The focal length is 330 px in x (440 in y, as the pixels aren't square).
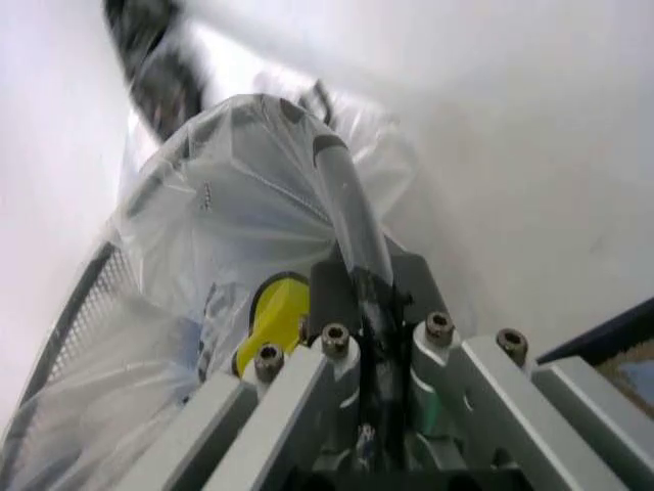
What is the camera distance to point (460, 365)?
0.251 ft

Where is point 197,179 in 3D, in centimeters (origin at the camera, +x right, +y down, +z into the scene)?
(-6.6, -2.7, 17.3)

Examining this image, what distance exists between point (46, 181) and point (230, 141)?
0.358 meters

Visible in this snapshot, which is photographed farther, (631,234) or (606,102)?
(631,234)

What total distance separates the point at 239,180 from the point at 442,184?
0.275m

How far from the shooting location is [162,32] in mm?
290

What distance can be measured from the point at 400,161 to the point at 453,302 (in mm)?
134

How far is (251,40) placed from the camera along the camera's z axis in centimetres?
31.7

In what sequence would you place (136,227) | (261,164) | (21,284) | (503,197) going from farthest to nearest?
(21,284), (503,197), (136,227), (261,164)

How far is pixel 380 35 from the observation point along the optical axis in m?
0.317

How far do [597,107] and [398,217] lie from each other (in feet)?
0.752

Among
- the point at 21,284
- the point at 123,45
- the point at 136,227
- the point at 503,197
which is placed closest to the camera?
the point at 136,227

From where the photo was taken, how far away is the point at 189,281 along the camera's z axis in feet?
0.626

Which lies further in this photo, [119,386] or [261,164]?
[119,386]

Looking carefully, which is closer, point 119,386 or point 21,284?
point 119,386

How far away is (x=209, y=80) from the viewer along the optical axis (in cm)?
29.8

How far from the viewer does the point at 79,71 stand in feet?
1.091

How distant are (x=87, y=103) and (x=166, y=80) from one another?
0.115 m

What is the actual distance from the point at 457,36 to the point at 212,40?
230 millimetres

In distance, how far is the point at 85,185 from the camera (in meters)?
0.381

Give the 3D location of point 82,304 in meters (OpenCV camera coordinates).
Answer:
(-0.142, 0.024, 0.191)

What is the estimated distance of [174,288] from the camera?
192mm

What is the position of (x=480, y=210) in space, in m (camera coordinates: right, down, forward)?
(0.183, -0.034, 0.386)
